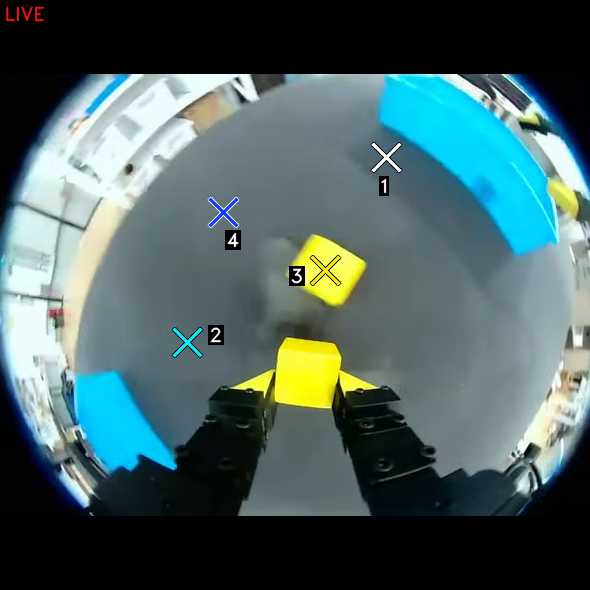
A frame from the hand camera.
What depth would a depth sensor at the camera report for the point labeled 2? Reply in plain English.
Approximately 5.6 inches.

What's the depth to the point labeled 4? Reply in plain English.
It's about 5.9 inches away.

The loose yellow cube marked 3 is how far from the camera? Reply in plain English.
4.2 inches, roughly.

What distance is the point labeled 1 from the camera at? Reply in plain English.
Approximately 5.5 inches.

